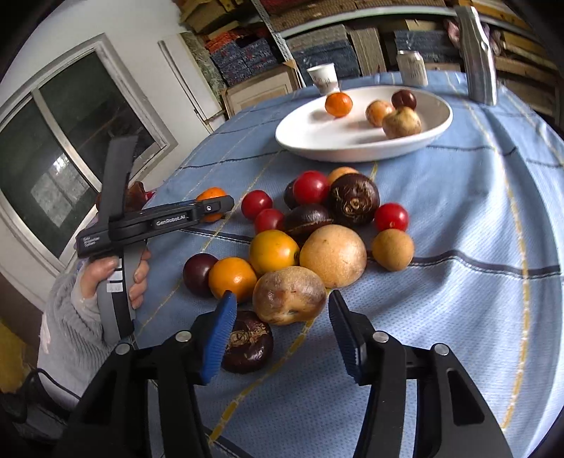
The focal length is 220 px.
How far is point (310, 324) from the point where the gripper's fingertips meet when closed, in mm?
25

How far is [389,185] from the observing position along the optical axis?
185 mm

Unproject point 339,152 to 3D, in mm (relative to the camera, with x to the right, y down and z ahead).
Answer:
(54, -85, 192)

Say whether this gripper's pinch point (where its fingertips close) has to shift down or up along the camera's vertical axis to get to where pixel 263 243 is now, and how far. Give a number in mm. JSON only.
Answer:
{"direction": "up", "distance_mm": 34}

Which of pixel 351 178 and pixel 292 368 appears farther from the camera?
pixel 351 178

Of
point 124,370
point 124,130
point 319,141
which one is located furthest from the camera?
point 124,130

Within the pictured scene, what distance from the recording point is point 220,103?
55.75 inches

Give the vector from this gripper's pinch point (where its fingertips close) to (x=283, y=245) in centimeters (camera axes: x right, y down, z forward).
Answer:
(-0.1, -3.3, 2.3)

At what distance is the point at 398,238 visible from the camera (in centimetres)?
12.3

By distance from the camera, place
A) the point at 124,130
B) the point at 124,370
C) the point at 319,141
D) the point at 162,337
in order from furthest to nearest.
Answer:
the point at 124,130 > the point at 319,141 > the point at 162,337 > the point at 124,370

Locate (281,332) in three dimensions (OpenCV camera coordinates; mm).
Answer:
(-1, 62, 136)

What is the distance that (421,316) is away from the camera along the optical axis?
0.099 m

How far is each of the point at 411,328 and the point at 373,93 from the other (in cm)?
37.9

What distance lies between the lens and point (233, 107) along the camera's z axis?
1385 mm

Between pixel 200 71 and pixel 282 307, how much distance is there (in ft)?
5.951

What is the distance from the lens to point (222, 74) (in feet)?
4.324

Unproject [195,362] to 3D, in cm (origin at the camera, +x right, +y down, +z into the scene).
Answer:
(-3.2, 4.4, 6.5)

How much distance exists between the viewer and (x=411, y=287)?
4.59 inches

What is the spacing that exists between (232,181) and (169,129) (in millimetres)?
1283

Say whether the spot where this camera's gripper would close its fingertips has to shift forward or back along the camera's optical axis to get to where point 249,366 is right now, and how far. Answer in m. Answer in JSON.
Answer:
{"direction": "back", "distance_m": 0.018}

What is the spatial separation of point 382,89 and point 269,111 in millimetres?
345

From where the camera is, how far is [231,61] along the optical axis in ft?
3.959

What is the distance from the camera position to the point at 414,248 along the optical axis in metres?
0.136

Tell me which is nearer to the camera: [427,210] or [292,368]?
[292,368]

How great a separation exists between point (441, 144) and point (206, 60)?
1811 millimetres

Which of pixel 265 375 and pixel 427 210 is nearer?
pixel 265 375

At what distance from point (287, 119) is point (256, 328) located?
12.33 inches
